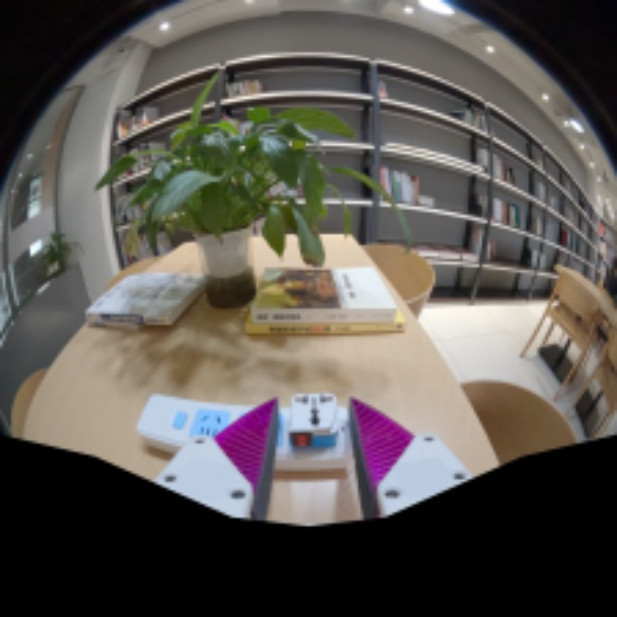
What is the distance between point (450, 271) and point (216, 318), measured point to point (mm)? 2327 millimetres.
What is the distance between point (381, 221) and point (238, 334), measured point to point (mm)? 1853 millimetres.
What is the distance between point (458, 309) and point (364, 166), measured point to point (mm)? 1414 millimetres.
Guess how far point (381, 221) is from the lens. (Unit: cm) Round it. 187 centimetres.
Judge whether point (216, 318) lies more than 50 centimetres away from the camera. No.
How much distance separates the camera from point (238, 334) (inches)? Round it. 13 inches.
